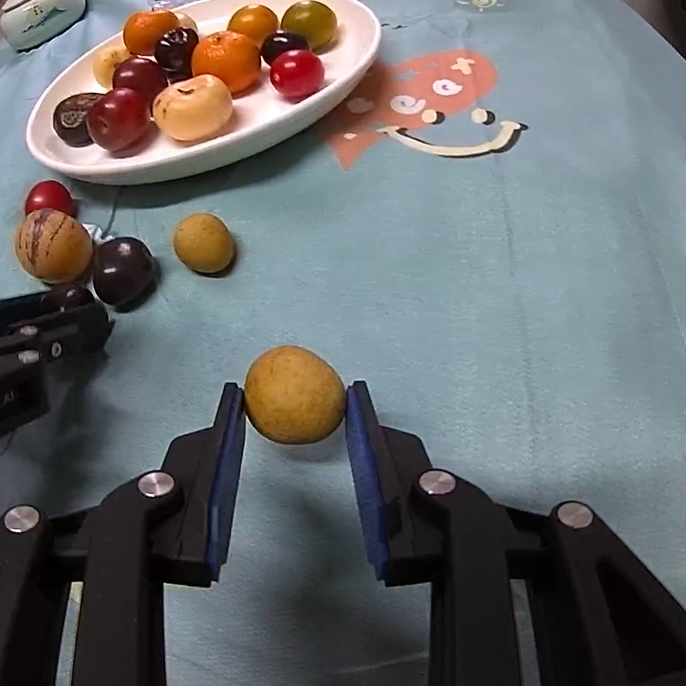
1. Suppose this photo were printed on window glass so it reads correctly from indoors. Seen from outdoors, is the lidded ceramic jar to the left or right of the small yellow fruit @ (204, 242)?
Right
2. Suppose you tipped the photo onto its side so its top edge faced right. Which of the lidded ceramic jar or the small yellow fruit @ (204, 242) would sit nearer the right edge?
The lidded ceramic jar
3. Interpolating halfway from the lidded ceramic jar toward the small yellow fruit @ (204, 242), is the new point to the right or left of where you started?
Right
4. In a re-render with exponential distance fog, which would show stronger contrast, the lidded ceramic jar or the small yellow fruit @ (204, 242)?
The small yellow fruit
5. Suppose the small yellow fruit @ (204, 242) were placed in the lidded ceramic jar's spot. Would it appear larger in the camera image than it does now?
No
